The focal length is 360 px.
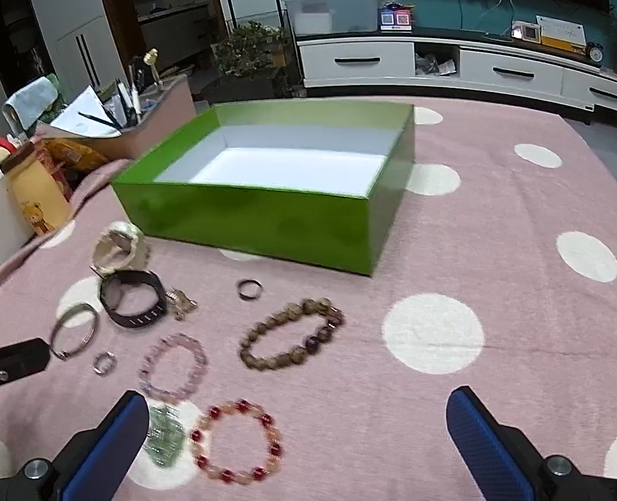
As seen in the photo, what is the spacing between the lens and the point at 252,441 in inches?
7.66

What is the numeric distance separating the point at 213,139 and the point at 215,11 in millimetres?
2035

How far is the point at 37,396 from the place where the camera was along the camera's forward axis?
230mm

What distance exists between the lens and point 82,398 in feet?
0.746

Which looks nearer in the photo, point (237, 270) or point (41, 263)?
point (237, 270)

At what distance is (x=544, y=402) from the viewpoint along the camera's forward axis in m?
0.179

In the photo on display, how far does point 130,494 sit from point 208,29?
433.5cm

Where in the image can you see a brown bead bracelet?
(290, 334)

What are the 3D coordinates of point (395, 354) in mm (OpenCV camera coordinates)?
(59, 69, 228)

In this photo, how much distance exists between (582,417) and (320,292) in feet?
0.721

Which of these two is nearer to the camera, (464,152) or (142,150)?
(464,152)

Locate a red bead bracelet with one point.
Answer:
[236,450]

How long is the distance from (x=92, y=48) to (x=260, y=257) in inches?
117.03

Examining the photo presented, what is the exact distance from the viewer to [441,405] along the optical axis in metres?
0.194

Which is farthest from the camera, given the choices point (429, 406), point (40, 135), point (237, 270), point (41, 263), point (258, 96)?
point (258, 96)

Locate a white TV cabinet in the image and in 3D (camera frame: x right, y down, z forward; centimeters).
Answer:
[467, 68], at (82.8, -98.0, 156.9)

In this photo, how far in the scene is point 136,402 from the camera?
0.305 feet

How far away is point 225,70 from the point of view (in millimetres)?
1925

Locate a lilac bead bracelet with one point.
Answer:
[174,366]

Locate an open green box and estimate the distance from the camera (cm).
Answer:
(247, 209), 28.6 cm

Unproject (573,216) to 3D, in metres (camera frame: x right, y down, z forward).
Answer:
(0.285, -0.045, 0.307)

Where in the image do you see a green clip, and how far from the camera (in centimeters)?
(163, 435), 19.9 centimeters

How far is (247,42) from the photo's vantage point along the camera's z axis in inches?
70.90
